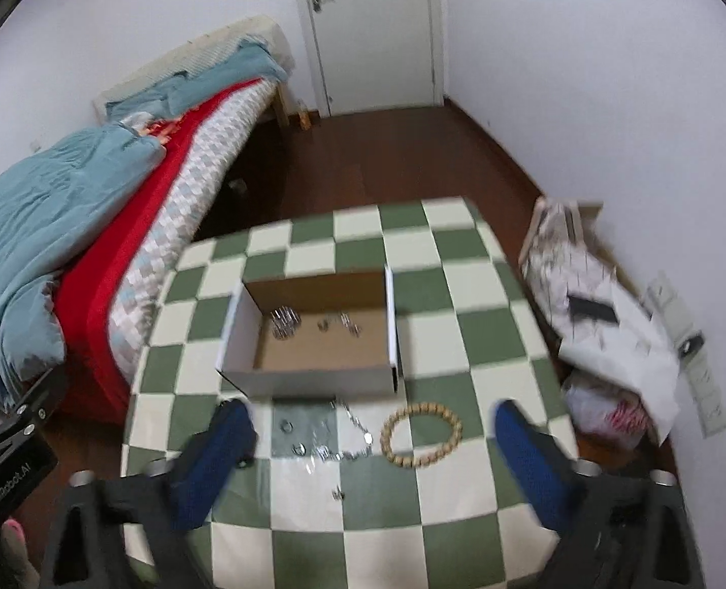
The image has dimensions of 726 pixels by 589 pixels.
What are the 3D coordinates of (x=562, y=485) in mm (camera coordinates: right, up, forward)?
(50, -48, 56)

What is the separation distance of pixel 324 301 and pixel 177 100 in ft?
6.23

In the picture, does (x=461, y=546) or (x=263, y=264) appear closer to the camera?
(x=461, y=546)

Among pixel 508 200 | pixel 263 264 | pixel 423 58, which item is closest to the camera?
pixel 263 264

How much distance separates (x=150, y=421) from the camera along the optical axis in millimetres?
321

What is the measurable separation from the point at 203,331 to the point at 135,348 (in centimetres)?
16.3

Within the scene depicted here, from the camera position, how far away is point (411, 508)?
0.24 metres

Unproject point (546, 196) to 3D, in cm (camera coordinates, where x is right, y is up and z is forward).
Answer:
(74.4, 41.5, 108.3)

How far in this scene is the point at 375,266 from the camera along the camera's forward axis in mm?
438

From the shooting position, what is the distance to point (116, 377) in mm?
423

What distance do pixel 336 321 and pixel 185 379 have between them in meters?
0.22

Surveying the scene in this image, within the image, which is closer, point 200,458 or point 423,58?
point 200,458

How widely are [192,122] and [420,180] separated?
1.04 meters

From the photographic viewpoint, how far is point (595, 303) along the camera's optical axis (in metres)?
0.61

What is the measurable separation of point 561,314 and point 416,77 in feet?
6.62

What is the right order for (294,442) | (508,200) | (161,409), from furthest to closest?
(508,200) → (161,409) → (294,442)

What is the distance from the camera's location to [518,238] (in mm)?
1070

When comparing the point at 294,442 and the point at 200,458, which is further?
the point at 294,442

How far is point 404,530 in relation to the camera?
0.23 m

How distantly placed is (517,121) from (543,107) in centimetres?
24.8

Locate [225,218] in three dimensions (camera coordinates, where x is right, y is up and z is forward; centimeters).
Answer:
(-65.2, 36.9, 136.2)

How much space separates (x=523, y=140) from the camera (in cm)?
114.2

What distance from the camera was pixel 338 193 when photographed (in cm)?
134.5
